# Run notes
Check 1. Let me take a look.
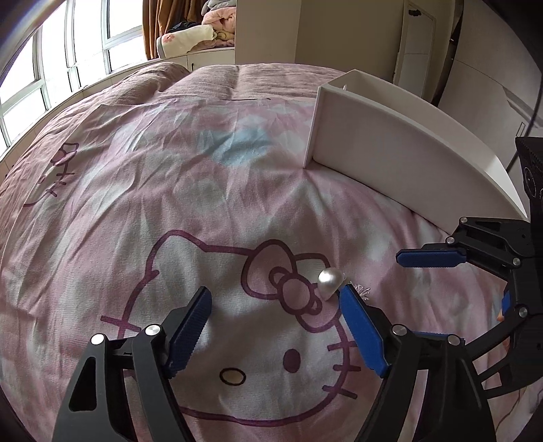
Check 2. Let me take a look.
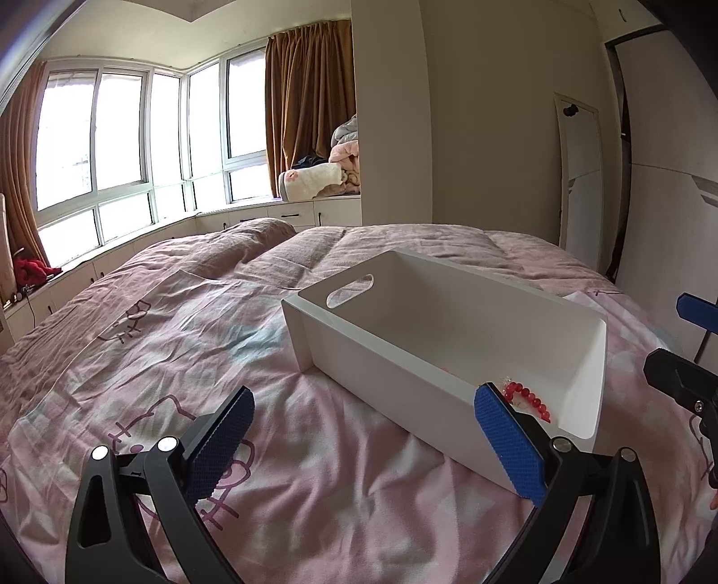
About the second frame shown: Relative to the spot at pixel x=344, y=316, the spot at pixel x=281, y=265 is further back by 25 centimetres.
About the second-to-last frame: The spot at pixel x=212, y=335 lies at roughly 11 centimetres from the camera.
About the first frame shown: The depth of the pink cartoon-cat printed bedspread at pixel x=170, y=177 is 17 centimetres.
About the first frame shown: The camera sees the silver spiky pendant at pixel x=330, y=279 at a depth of 14 centimetres.
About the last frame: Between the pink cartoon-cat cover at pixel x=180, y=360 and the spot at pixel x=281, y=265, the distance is 34 centimetres.
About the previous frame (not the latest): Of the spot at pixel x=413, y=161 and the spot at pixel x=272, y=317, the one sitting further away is the spot at pixel x=413, y=161.
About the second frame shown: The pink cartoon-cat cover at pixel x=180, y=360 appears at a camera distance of 30 centimetres.
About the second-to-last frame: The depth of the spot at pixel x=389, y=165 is 18 centimetres.
